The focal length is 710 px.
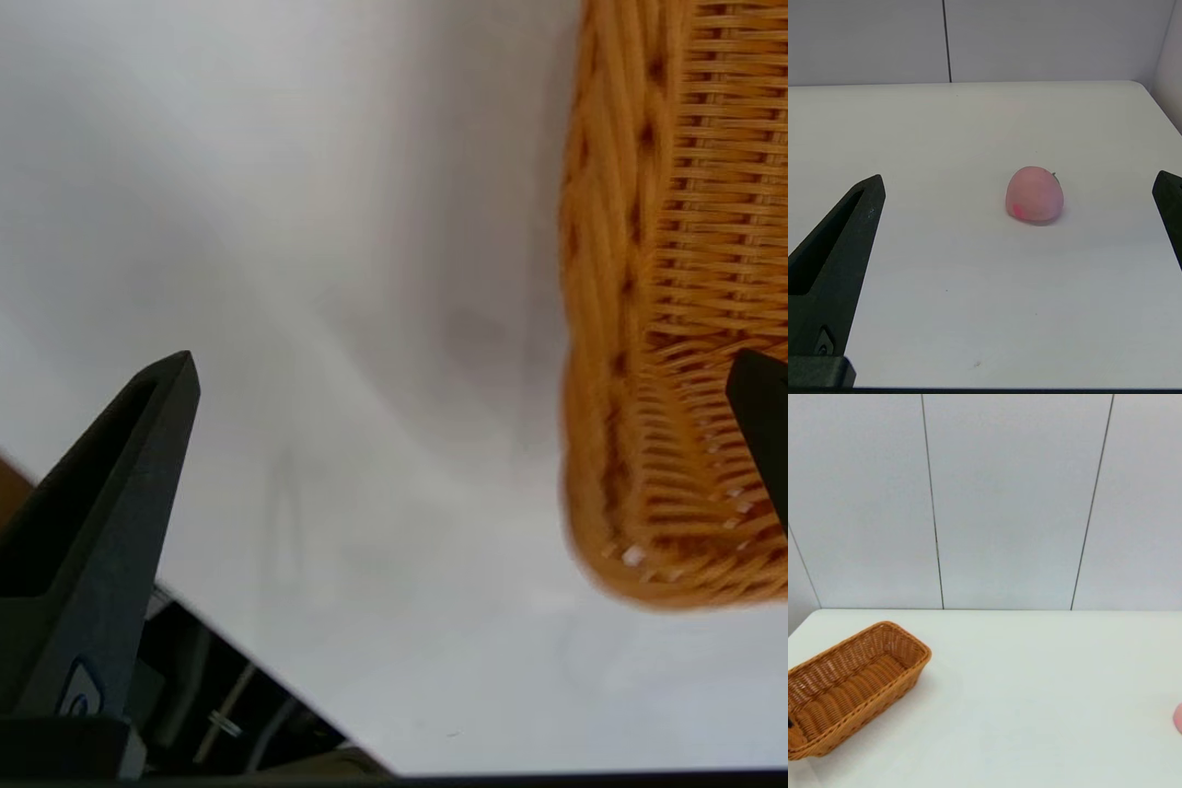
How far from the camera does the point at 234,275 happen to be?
0.647 feet

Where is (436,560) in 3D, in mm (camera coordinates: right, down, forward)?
(15, 58, 245)

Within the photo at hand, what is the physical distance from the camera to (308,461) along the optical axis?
0.22 m

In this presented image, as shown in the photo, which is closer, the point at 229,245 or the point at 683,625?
the point at 229,245

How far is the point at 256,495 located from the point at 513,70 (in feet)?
0.48

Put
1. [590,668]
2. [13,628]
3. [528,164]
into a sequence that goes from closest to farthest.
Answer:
[13,628], [528,164], [590,668]

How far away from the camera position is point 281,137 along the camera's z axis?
0.19 metres

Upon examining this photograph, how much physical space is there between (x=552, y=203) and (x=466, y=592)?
0.14 metres

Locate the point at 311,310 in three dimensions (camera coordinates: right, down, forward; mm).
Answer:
(-24, -24, 205)

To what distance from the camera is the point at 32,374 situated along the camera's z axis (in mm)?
195

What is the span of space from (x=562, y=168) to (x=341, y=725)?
0.21 m

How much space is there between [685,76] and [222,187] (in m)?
0.14

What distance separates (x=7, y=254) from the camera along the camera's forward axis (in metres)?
0.18

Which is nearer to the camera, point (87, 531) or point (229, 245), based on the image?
point (87, 531)

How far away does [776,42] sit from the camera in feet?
0.66

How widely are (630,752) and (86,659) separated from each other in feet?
0.96

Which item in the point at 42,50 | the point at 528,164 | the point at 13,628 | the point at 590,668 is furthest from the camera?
the point at 590,668

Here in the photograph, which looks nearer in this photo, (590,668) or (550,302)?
(550,302)

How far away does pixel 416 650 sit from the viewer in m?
0.26

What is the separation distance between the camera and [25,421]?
19.9 centimetres

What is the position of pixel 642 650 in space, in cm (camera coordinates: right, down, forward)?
(10.1, 10.4, 28.1)

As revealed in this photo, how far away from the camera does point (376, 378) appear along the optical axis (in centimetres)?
21.7

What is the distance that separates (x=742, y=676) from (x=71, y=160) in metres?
0.32
